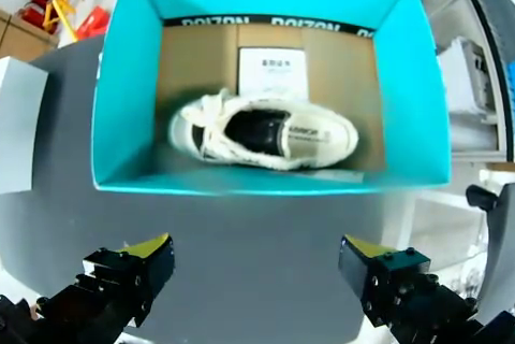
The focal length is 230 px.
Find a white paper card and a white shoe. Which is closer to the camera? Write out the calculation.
White paper card: at (269, 71), depth ≈ 34.5 cm
White shoe: at (276, 133), depth ≈ 26.0 cm
Compare the depths: 26.0 < 34.5
Closer: white shoe
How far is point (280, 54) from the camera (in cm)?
34.4
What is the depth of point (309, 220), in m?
0.350
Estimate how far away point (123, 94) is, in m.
0.243
